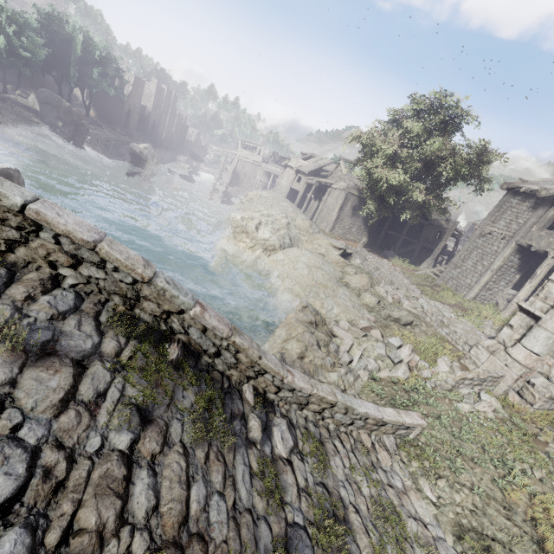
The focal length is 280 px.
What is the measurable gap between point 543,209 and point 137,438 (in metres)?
21.5

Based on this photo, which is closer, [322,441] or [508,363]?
[322,441]

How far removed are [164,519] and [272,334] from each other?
310 inches

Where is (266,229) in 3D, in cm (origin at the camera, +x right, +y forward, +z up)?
(-68, 1748, 298)

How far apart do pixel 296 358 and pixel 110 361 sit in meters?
5.26

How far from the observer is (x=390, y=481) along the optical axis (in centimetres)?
562

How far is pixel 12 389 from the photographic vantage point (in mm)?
2203

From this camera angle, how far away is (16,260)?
10.4 feet

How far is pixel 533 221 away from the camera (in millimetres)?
15883

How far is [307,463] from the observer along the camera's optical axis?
4605 millimetres

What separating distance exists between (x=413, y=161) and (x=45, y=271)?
2401 cm

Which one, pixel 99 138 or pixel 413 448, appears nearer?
pixel 413 448

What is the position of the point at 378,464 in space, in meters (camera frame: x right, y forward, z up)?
(2.15, 5.86, -3.97)

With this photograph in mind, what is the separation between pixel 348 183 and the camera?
30641 millimetres

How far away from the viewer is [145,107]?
62750 millimetres

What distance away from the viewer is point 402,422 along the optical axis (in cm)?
640

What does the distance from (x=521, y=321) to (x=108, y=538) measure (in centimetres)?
1161

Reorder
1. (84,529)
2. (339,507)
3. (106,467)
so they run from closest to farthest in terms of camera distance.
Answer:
(84,529)
(106,467)
(339,507)

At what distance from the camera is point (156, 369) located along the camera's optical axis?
11.3 ft

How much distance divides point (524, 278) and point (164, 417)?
26601 mm

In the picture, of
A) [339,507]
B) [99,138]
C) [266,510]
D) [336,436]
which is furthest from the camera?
[99,138]

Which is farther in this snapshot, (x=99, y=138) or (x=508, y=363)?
(x=99, y=138)

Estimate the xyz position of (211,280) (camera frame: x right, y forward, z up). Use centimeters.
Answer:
(-372, 1575, -17)
